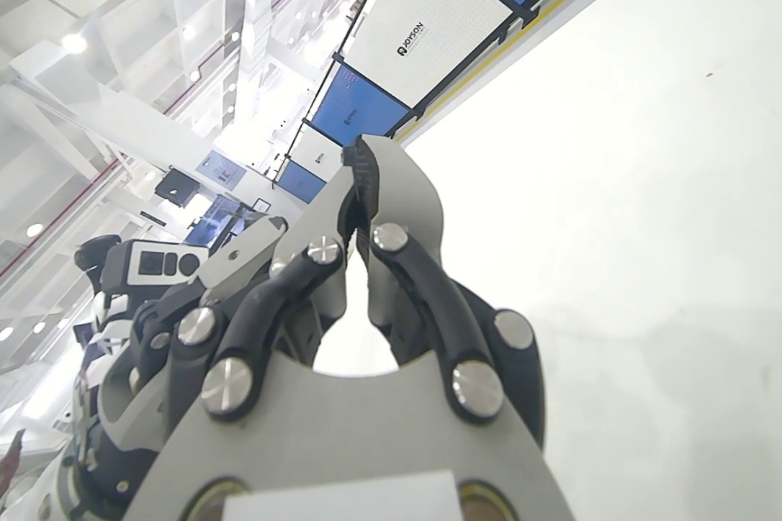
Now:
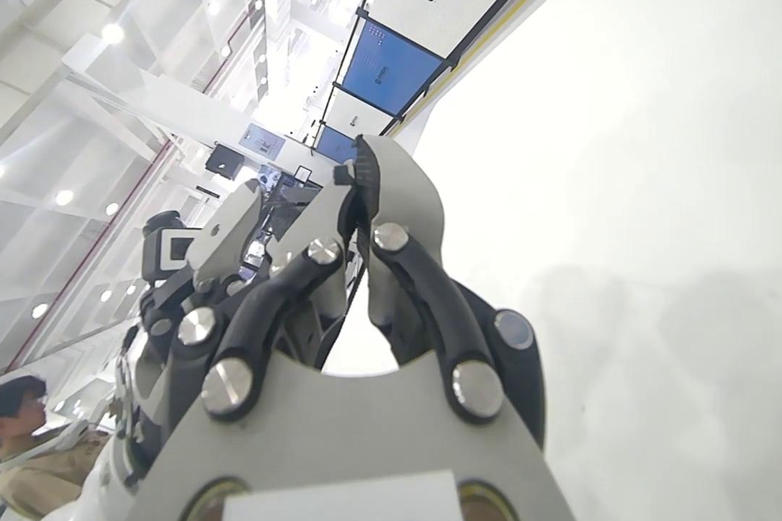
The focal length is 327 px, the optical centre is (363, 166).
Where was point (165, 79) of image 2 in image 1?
[124, 96]
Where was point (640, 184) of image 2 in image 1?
[597, 230]
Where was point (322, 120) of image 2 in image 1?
[287, 154]
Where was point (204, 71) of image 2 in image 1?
[169, 93]
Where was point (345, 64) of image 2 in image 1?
[316, 103]
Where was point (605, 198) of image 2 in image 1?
[567, 242]
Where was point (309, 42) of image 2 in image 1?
[281, 78]
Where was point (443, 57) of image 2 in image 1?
[410, 106]
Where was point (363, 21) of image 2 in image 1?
[338, 65]
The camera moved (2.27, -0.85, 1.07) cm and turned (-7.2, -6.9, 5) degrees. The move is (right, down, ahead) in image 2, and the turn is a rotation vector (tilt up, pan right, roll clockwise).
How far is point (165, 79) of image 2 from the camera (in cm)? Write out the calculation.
In image 1: (124, 96)
Lens distortion: small
With the camera's turn undone = (124, 96) rotated by (7.2, 6.9, -5) degrees = (167, 78)
Parallax in x = 167 - 165 = 2 px, too small to triangulate
Estimated depth ~ 521.8 cm
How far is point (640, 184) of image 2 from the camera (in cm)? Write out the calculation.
In image 1: (597, 230)
Lens distortion: small
With the camera's turn undone = (597, 230) rotated by (7.2, 6.9, -5) degrees = (662, 168)
Parallax in x = 662 - 640 = 22 px
Pixels from centre = 662 - 363 = 299 px
Depth = (focal length * move right - pixels from centre * move ahead) / parallax = (327 * 2.27 - 299 * 1.07) / 22 = (742.29 - 319.93) / 22 = 422.36 / 22 = 19.2 cm
